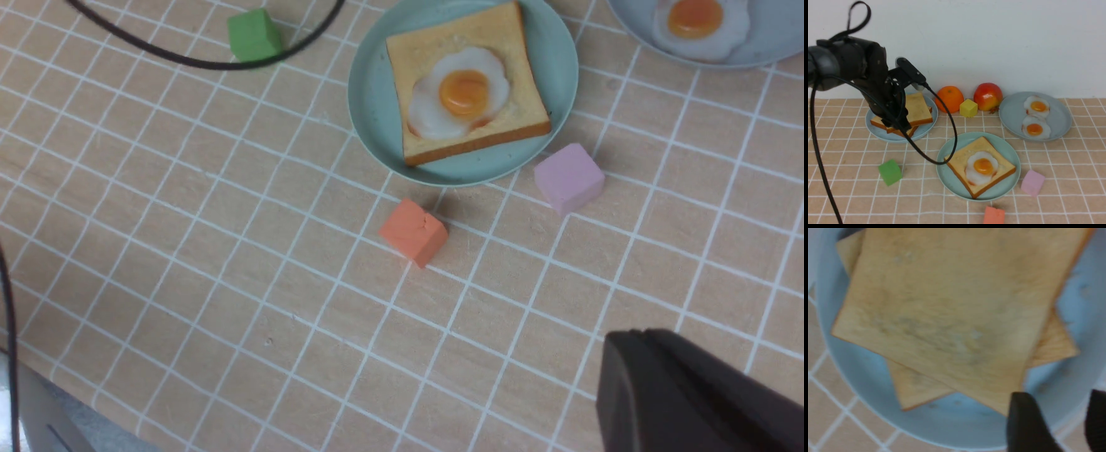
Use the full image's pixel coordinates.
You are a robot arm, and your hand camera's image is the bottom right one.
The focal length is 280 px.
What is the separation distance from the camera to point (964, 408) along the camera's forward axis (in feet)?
0.627

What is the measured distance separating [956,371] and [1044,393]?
0.194 ft

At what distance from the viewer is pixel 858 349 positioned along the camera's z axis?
0.194 m

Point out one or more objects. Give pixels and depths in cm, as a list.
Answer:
- top toast (950,306): 16.5 cm
- pale blue plate (1090,306): 17.0 cm

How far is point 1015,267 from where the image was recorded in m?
0.156

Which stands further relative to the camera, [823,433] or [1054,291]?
[823,433]

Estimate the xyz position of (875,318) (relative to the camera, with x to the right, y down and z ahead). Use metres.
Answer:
(-0.049, -0.013, 0.165)

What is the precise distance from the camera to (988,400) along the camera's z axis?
0.156 meters

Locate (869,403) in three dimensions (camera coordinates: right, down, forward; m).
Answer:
(-0.058, 0.042, 0.184)

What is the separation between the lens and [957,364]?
0.161 m

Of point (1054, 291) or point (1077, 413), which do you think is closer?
point (1054, 291)

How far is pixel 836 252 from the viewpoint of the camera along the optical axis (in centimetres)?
18.2

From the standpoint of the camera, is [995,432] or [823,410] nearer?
[995,432]

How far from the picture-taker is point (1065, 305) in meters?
0.174

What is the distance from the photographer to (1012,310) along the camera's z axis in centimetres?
15.5

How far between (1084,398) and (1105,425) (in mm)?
68

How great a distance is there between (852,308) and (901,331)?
0.103 feet
